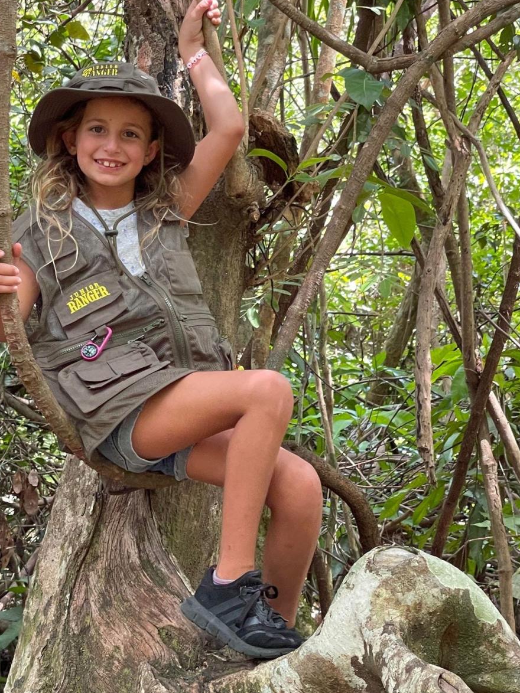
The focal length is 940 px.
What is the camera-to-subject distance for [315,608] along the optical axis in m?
4.17

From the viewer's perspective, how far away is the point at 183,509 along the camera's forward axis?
2.46 meters

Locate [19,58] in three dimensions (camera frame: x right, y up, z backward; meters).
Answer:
(-0.96, 1.14, -3.66)

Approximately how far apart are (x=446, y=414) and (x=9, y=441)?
200cm

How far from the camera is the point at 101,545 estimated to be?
226 cm

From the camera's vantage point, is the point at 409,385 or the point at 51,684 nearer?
the point at 51,684

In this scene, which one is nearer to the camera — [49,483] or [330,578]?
[330,578]

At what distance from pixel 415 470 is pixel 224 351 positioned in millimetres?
2026

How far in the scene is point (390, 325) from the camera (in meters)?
6.90

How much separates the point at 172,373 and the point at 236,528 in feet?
1.16

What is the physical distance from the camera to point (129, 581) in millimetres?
2201

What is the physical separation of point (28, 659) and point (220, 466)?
61 centimetres

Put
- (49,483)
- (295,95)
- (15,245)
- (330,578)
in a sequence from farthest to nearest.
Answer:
(295,95)
(49,483)
(330,578)
(15,245)

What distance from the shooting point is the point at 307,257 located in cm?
315

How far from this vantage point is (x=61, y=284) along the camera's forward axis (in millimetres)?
2179

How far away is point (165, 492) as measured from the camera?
242cm

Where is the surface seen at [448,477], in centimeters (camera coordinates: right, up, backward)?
(71, -49, -360)

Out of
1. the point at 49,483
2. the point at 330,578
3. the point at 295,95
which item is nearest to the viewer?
the point at 330,578

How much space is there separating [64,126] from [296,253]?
1.21 metres

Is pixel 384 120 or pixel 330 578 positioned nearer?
pixel 384 120

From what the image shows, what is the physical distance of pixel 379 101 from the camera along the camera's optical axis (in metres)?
2.46

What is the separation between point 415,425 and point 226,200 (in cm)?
191

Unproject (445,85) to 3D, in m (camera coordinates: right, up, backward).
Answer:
(0.58, 0.82, -2.95)
